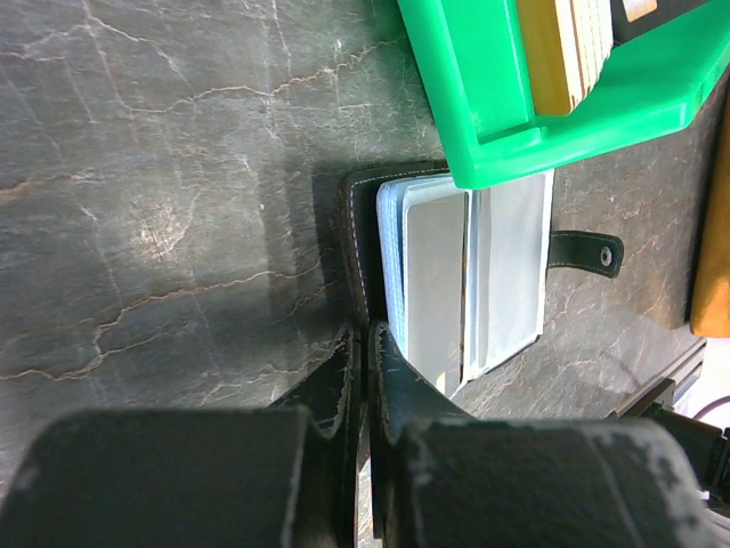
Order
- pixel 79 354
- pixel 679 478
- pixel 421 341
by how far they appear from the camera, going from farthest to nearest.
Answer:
pixel 421 341 > pixel 79 354 > pixel 679 478

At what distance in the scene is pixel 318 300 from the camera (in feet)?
0.487

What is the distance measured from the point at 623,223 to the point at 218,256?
0.313m

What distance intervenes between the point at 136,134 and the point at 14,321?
0.158 ft

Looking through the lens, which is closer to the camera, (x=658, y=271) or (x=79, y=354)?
(x=79, y=354)

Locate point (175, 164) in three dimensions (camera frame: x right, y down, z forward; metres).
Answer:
(-0.049, -0.027, 0.110)

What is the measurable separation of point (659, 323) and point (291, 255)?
461mm

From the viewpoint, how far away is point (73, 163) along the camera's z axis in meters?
0.096

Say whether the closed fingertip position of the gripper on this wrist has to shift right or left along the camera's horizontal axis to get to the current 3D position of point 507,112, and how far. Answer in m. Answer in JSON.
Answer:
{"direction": "right", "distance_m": 0.042}

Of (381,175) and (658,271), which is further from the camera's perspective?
(658,271)

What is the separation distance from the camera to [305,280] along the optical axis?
0.143m

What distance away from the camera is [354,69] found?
0.141 meters

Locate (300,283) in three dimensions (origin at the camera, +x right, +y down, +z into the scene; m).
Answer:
(-0.023, 0.003, 0.142)

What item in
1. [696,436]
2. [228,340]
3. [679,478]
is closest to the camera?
[679,478]

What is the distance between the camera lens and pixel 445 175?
0.164 metres

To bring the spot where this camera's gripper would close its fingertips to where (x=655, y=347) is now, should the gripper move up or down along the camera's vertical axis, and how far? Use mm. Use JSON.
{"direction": "down", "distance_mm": 57}

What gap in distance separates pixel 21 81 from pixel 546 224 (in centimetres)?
20.8

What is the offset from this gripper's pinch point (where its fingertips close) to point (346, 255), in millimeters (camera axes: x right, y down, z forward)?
(-6, -26, -6)

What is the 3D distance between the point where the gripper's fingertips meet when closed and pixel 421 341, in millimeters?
26

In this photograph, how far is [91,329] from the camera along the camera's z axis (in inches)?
4.09

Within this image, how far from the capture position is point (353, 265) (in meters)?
0.142

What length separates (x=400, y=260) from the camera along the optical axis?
14.7cm

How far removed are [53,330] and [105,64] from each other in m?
0.060

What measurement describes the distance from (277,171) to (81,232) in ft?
0.172

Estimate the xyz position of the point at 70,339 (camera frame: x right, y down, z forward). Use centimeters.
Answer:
(-6.9, 1.5, 10.1)

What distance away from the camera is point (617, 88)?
0.431 feet

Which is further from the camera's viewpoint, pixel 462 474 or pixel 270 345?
pixel 270 345
